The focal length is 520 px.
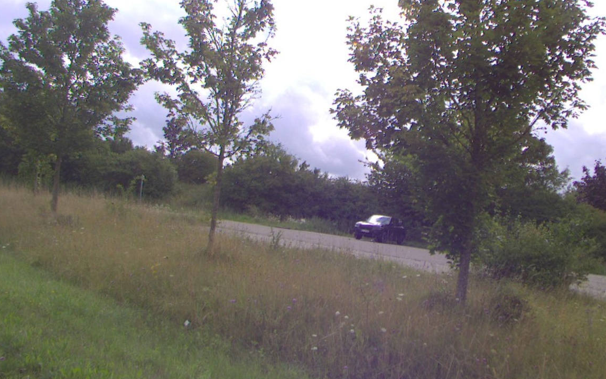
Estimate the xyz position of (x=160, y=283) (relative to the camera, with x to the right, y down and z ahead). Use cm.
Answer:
(-231, 149, 876)

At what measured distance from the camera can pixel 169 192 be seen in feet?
146

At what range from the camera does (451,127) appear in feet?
28.2

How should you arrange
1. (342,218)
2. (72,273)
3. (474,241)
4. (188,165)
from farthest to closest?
(188,165)
(342,218)
(72,273)
(474,241)

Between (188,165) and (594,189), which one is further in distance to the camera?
(188,165)

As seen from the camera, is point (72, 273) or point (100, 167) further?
point (100, 167)

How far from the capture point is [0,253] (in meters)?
11.1

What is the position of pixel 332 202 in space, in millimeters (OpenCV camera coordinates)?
(2282, 948, 40114)

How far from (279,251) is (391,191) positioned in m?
24.6

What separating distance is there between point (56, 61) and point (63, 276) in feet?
30.9

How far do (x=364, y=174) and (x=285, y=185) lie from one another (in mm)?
6238

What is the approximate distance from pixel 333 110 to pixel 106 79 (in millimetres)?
12154

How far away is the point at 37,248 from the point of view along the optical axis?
11.5 meters

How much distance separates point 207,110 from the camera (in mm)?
11490

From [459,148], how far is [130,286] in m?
5.77

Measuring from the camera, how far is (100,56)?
60.9 ft

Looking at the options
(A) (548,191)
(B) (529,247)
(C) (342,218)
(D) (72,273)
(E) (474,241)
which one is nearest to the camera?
(E) (474,241)

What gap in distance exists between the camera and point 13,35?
701 inches

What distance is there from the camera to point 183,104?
12046mm

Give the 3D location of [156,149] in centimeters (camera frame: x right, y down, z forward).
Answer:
(-1397, -366, 5245)

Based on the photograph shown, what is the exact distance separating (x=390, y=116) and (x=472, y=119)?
5.70ft

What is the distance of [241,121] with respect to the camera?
1347 centimetres

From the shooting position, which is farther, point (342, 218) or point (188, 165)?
point (188, 165)
